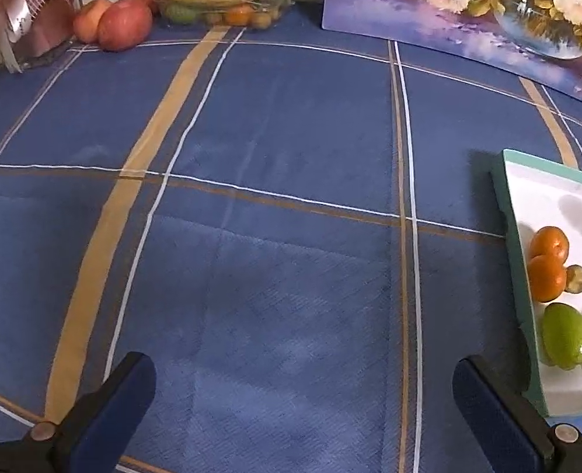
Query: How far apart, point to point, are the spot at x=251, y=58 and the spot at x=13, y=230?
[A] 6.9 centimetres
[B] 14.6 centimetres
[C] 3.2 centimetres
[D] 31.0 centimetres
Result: D
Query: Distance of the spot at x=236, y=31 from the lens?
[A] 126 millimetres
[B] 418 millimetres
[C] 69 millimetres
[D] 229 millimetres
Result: B
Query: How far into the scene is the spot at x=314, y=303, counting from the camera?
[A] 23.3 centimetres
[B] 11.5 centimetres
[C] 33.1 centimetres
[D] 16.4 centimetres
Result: A
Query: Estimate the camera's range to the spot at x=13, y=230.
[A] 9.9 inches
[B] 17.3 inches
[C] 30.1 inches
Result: A
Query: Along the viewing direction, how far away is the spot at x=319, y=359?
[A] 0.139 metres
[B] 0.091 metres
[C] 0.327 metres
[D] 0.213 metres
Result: D
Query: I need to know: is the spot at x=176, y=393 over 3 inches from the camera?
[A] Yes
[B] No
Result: A
